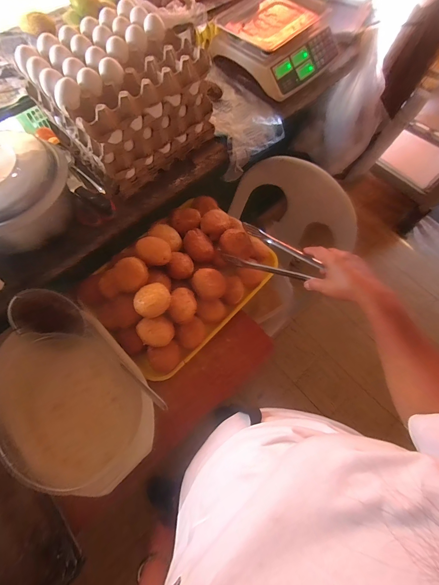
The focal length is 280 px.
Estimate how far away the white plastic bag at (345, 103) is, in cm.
101.8
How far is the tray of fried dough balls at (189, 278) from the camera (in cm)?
60.4
